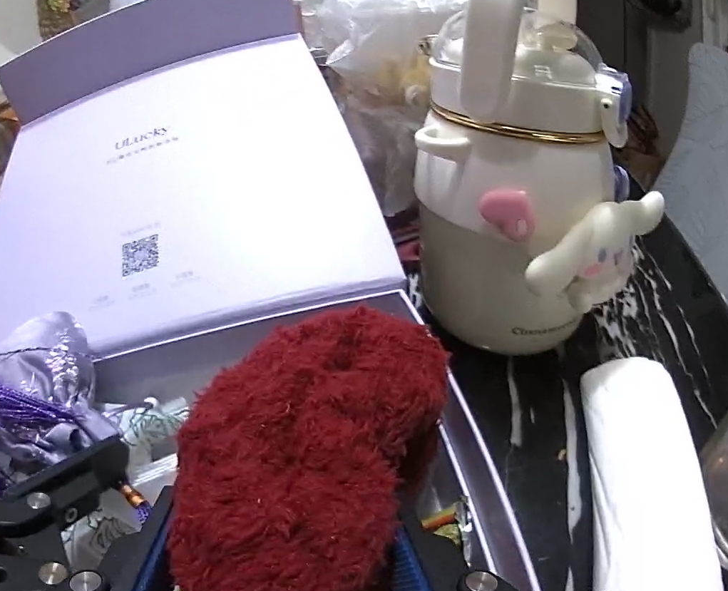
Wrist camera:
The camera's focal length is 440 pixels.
### Depth ordering question: the point at x=461, y=428 in front of the point at x=20, y=281 relative to the camera?
yep

### Depth estimate for the point at x=550, y=364, please. Measure in inches. Roughly is fine. Reply in plain English.
9 inches from the camera.

### What's the distance between the point at x=20, y=281 and the point at x=163, y=297? Measure in inches. Roughly is fine. Reply in plain English.
approx 4 inches

### How far are the point at x=550, y=364 and the point at x=461, y=428 from each other? Measure in inches. Roughly is fine. Reply in plain English.
Roughly 4 inches.

